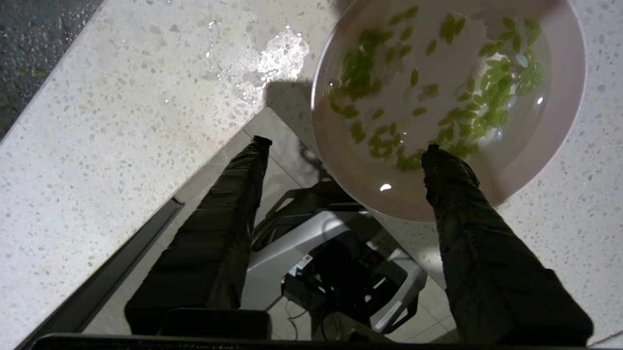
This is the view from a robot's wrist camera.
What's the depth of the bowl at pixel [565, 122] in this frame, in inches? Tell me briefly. The depth of the bowl at pixel [565, 122] is 6 in.
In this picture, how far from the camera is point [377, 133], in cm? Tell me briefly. The distance between the lens and point [377, 133] is 18 cm.
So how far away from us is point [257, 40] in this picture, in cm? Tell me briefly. Point [257, 40] appears at a camera distance of 18 cm.
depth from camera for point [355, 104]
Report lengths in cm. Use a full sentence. The estimated depth of point [355, 104] from the camera is 18 cm.
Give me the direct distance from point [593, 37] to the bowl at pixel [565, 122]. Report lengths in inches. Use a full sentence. In the real scene, point [593, 37] and the bowl at pixel [565, 122] are separated by 3 in, point to point.
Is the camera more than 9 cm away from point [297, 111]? Yes.
